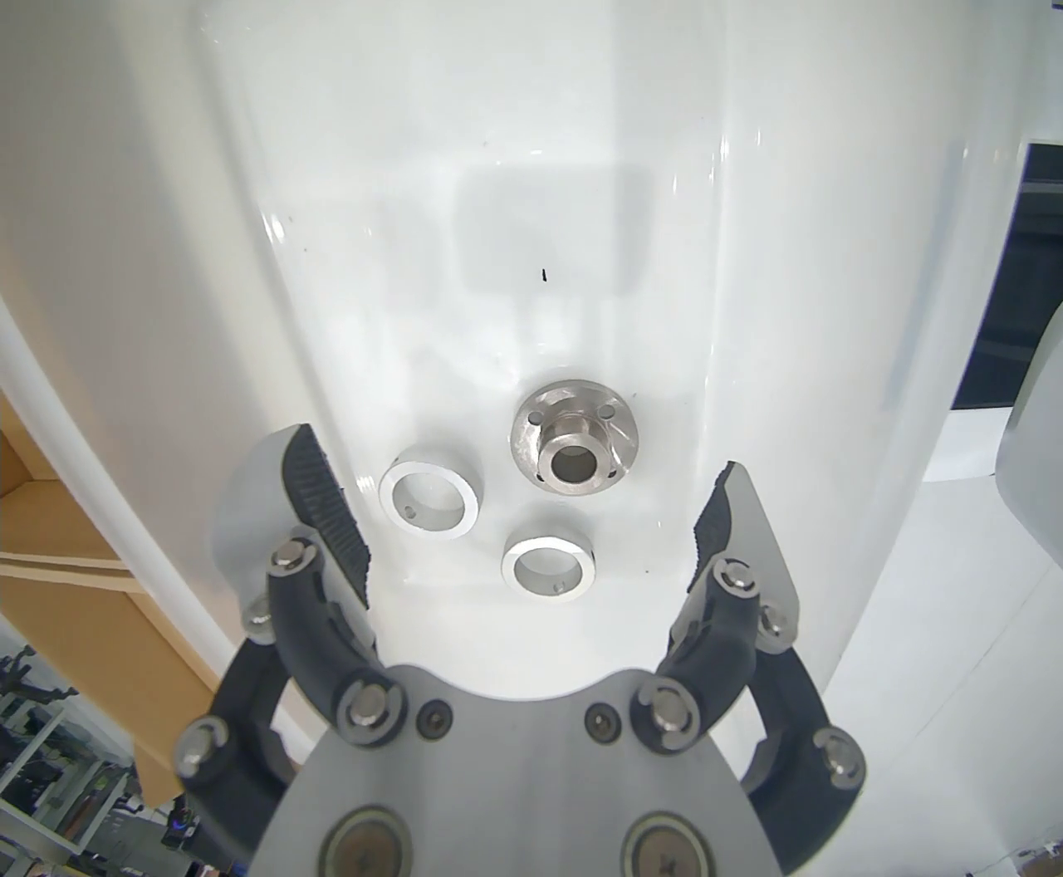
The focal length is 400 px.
**Question:** With 12 o'clock as straight ahead, which is closer to the direction of the tray near <332, 249> for a viewer at the camera looking where it looks: 9 o'clock or 3 o'clock?
**Answer:** 9 o'clock

**Question:** Scanning sideways across the image, starting from which edge, left or right, would the tray near <332, 249> turn up sooner?
**Answer:** Left

